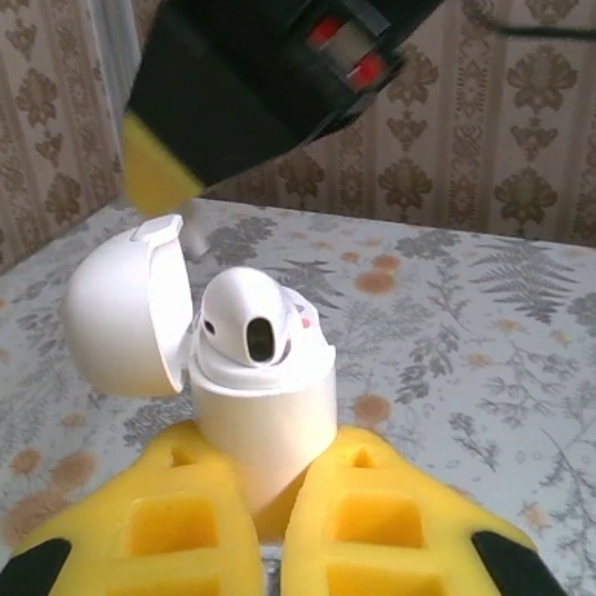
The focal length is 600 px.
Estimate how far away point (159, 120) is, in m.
0.184
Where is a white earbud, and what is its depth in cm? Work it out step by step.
Position in the image: (245, 311)
Edge pixels: (237, 364), (253, 270)
Size in pixels = √((253 − 237)² + (364 − 270)²) = 95 px
Actual size ≈ 1.3 cm
Depth = focal length × actual size ÷ size in pixels = 600 × 1.3 ÷ 95 = 8.2 cm
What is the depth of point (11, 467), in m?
0.427
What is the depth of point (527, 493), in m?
0.374
